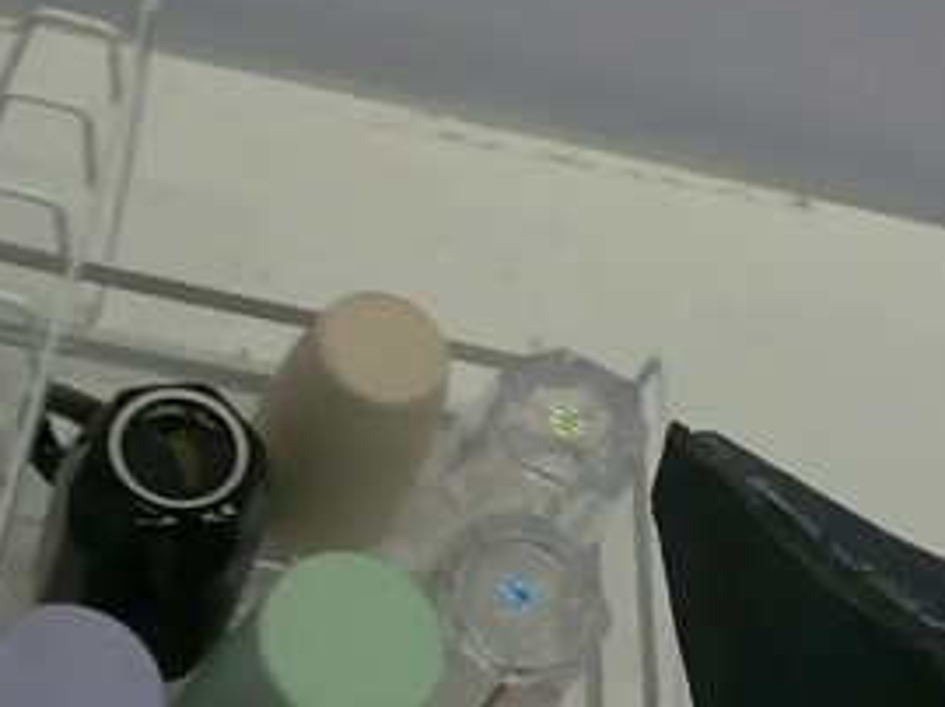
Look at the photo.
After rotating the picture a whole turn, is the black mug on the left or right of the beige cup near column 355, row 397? left
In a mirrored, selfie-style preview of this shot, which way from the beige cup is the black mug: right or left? right
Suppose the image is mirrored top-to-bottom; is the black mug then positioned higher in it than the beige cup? yes
